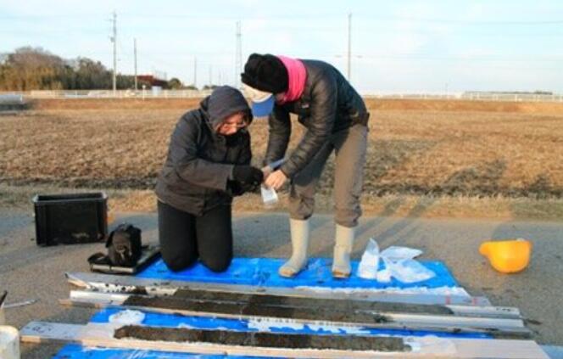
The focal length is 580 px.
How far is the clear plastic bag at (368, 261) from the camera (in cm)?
448.0
